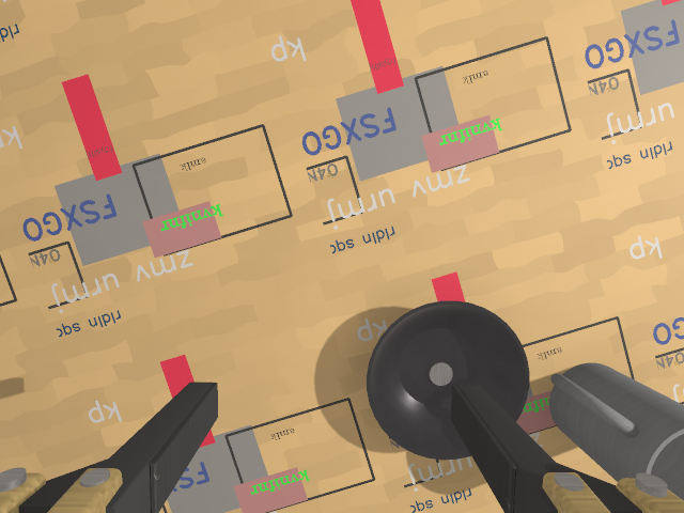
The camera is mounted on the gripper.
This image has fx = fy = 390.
To point right at the surface at 184,176, the image-frame shift for the gripper is up.
To point right at the mug at 636,433, the image-frame shift for the gripper is down.
To point right at the surface at 407,188, the image-frame shift for the gripper is up.
To point right at the surface at 66,8, the image-frame shift for the gripper is up.
